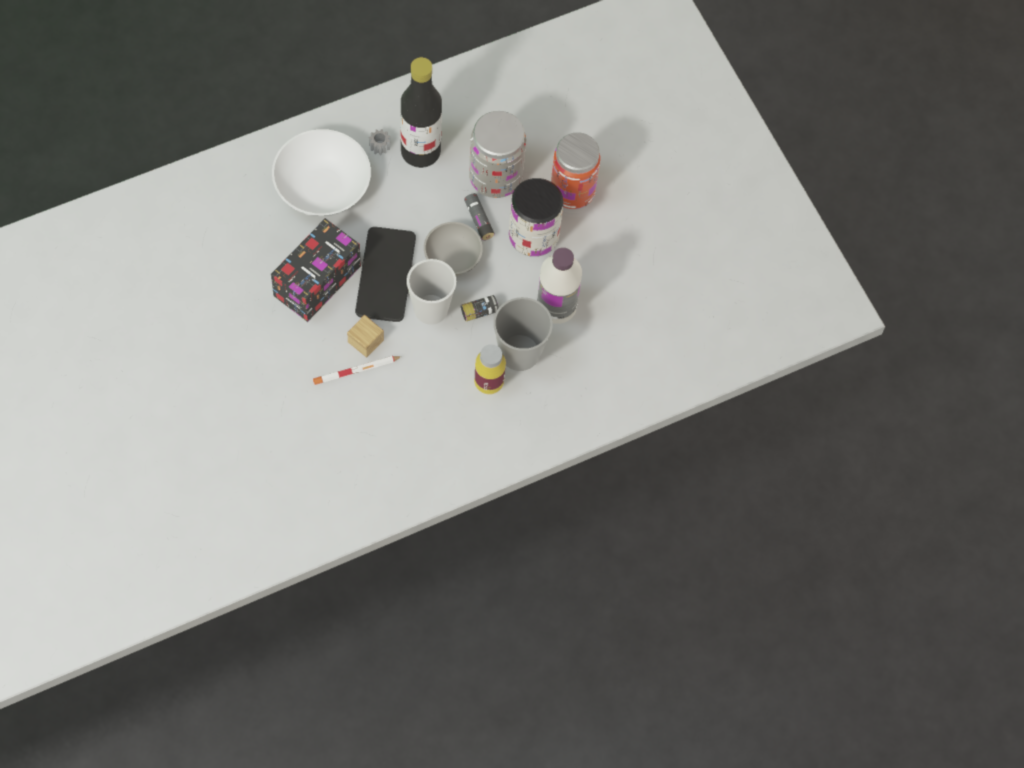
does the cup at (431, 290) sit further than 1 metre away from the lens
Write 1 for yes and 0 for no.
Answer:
1
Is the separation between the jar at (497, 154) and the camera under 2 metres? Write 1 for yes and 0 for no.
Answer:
0
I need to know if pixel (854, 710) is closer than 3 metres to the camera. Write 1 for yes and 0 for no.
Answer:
0
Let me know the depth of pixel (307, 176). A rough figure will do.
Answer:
~3.3 metres
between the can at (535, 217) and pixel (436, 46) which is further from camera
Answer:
Pixel (436, 46)
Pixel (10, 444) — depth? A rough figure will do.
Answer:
~3.1 metres
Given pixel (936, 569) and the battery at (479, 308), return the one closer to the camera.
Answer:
The battery at (479, 308)
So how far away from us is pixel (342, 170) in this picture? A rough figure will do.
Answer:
~3.3 metres
